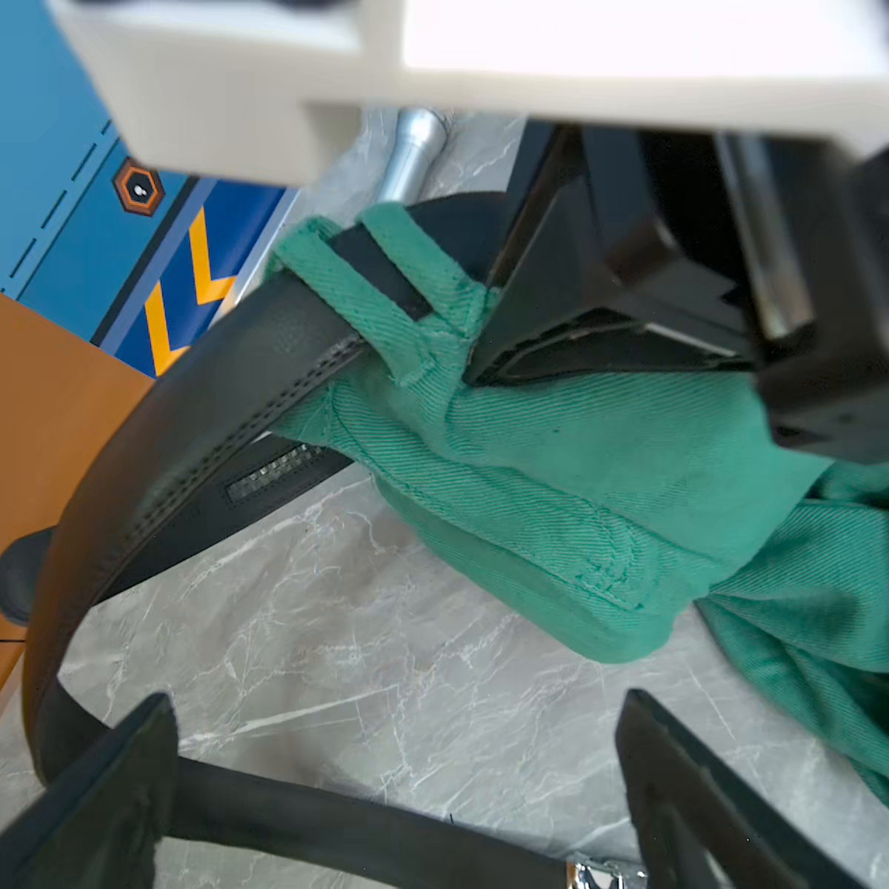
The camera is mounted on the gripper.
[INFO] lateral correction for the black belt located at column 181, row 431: left
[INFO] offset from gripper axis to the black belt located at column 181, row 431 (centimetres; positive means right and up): [-5.7, 3.0]
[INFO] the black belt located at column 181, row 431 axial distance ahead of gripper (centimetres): 5.5
